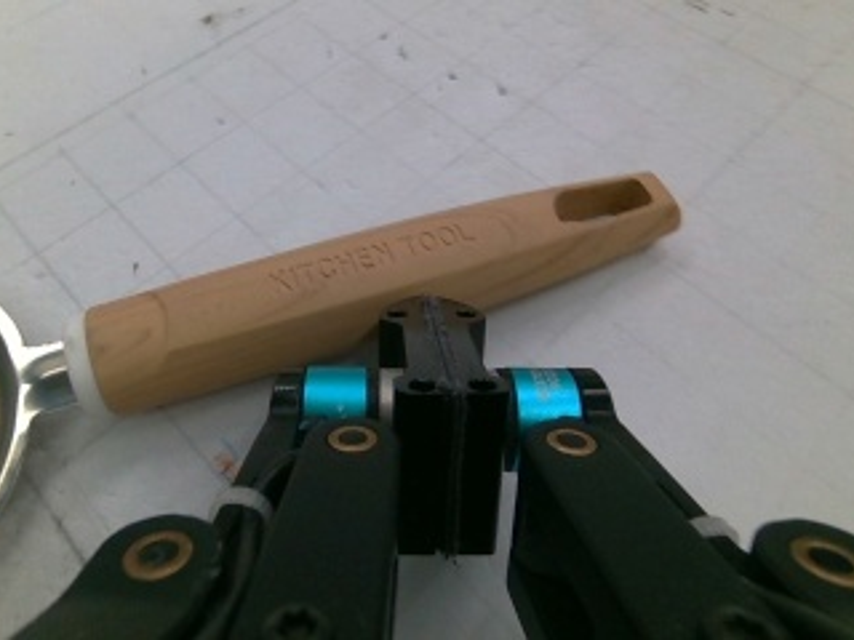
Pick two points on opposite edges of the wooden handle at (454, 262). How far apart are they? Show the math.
True size ≈ 12.0 cm
Endpoints: (91, 365), (674, 201)
Size in pixels = √((674 − 91)² + (365 − 201)²) = 606 px
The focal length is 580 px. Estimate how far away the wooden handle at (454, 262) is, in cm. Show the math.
Depth = focal length × true size / size in pixels = 580 × 12.0 / 606 = 11.5 cm
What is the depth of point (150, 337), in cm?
10.1
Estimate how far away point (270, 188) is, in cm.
13.9
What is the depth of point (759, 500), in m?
0.102
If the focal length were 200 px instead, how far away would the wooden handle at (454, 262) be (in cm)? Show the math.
Depth = focal length × true size / size in pixels = 200 × 12.0 / 606 = 4.0 cm
